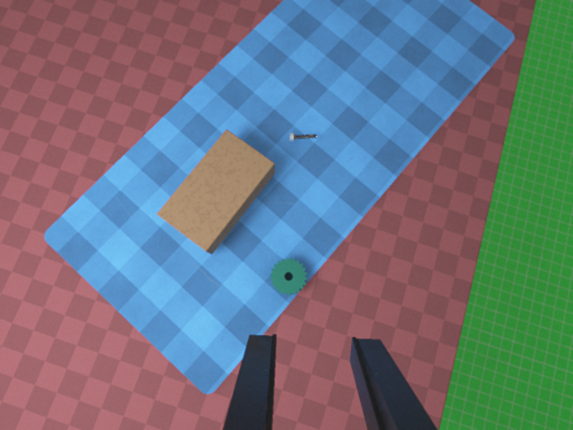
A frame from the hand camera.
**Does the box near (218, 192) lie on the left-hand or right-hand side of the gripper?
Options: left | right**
left

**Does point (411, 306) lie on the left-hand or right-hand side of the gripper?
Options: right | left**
right

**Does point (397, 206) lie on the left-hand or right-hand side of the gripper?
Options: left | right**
right

